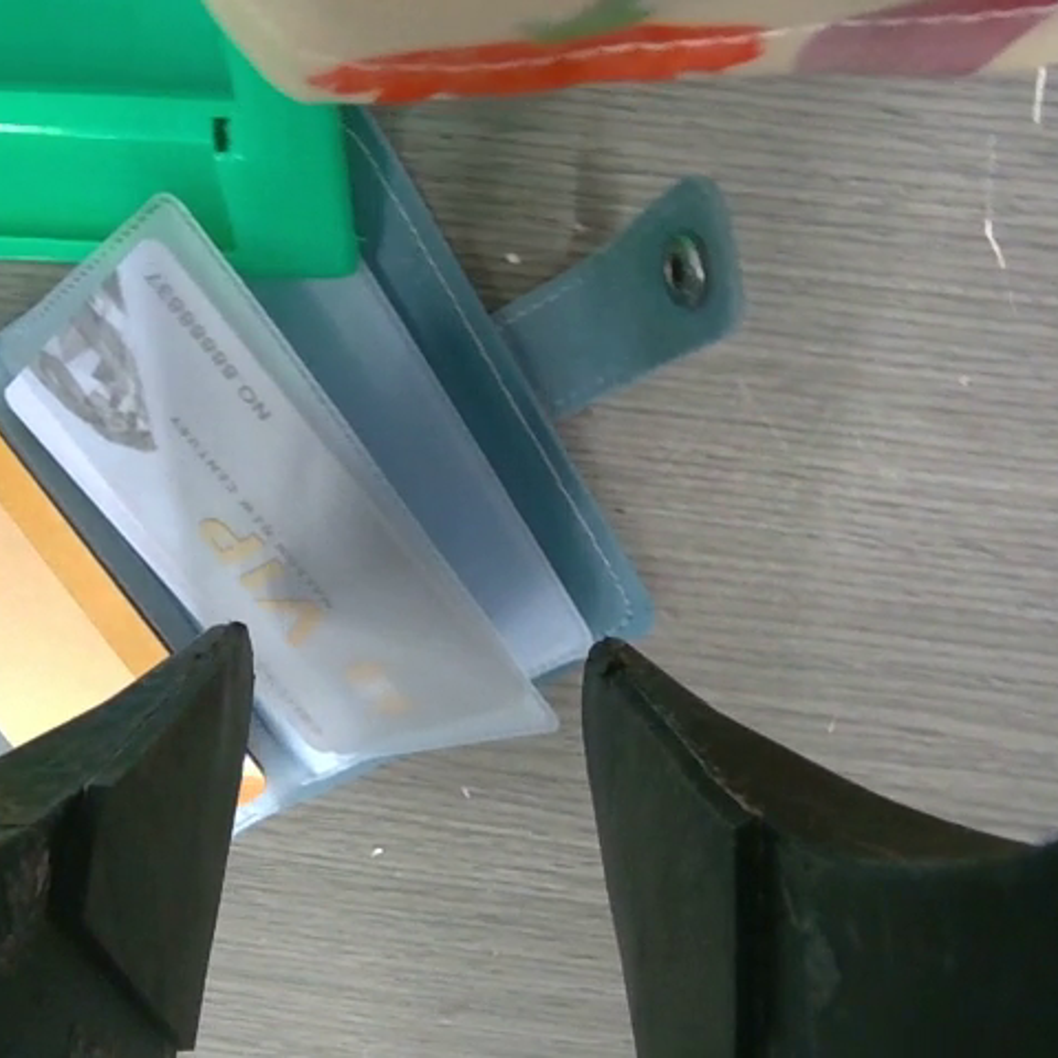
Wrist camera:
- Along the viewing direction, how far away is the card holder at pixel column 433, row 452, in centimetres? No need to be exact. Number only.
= 16
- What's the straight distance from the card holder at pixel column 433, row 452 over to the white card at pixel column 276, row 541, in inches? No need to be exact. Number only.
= 1
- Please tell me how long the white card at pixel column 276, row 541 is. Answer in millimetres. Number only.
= 93
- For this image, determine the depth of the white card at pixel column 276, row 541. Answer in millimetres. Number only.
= 152
